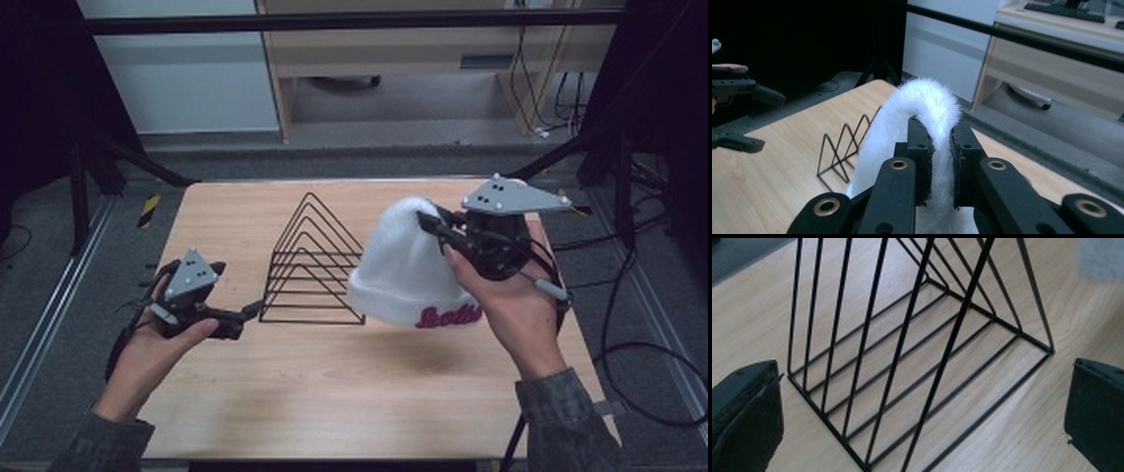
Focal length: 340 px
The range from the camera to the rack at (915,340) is 33.7 cm.
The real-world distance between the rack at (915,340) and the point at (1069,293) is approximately 16.6 cm.
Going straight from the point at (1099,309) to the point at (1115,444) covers 30.1 cm.
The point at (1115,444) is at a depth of 8.0 cm.
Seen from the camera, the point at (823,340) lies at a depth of 34.7 cm.
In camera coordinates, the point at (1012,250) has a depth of 41.3 cm.
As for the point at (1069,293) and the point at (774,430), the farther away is the point at (1069,293).
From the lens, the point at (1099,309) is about 34.3 cm away.
